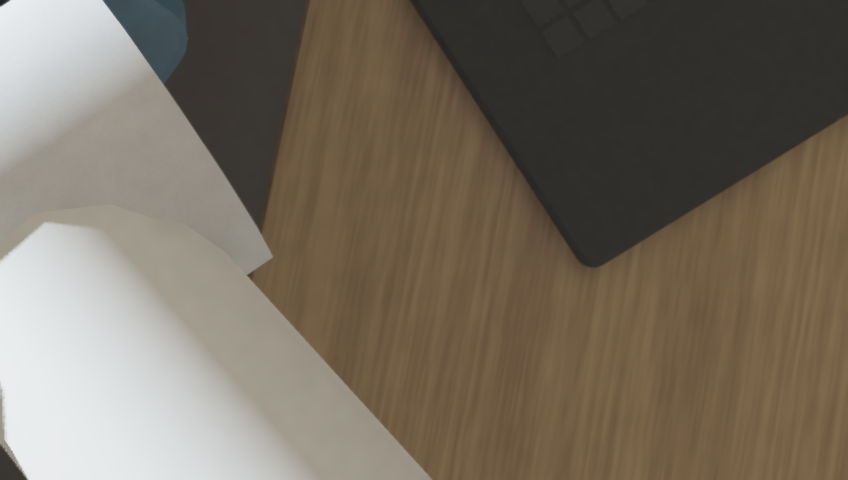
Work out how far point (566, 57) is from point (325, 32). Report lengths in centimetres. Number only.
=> 12.4
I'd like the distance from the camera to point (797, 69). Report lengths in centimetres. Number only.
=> 97.7
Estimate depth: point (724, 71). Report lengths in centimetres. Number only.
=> 97.7
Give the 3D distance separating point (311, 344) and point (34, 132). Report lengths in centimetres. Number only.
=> 57.2
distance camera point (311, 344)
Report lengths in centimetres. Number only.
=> 96.0
